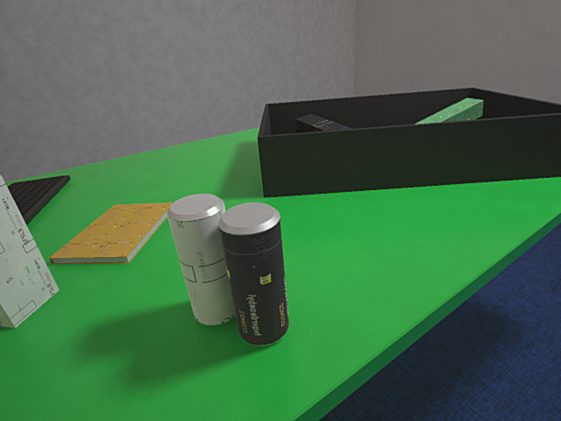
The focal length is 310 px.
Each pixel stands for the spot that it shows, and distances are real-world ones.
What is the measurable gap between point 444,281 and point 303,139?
0.327m

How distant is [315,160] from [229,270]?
360 millimetres

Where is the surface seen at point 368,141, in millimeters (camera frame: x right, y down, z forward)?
(160, -125, 570)

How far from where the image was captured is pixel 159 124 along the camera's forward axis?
2583 mm

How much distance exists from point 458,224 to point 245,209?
362mm

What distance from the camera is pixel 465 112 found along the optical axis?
72.3cm

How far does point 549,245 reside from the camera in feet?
4.865

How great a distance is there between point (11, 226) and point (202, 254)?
9.20 inches

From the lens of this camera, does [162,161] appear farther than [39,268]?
Yes

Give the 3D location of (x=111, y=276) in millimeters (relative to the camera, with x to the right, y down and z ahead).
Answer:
(-229, 90, 428)

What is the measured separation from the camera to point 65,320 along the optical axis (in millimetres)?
360

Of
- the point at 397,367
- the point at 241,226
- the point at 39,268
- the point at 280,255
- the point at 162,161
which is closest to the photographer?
the point at 241,226

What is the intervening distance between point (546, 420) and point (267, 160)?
99.0 centimetres

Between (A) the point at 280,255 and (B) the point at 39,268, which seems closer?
(A) the point at 280,255

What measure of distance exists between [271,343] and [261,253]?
4.10 inches

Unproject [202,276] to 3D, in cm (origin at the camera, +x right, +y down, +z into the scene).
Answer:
(-7.4, 6.3, 30.2)

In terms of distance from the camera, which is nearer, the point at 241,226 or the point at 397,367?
the point at 241,226

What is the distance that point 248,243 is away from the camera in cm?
25.0

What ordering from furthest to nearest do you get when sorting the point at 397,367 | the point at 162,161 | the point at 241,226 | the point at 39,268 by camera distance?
the point at 397,367 > the point at 162,161 > the point at 39,268 > the point at 241,226

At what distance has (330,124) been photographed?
2.277ft

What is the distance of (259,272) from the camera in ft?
0.868

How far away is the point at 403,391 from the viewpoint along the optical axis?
0.917 m

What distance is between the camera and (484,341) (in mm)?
1045
